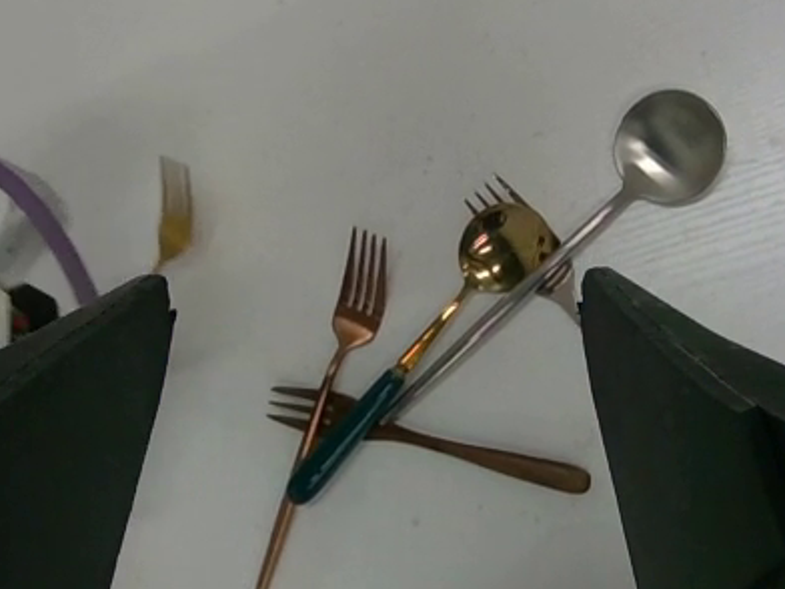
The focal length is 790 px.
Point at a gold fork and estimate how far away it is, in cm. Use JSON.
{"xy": [179, 195], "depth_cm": 46.4}
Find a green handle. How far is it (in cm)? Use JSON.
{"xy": [311, 475], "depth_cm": 38.4}
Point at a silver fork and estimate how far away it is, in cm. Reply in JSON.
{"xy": [561, 285], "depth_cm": 36.8}
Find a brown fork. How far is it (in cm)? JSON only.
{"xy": [361, 301], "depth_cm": 40.4}
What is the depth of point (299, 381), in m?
0.413
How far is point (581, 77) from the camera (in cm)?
38.5
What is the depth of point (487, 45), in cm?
40.7
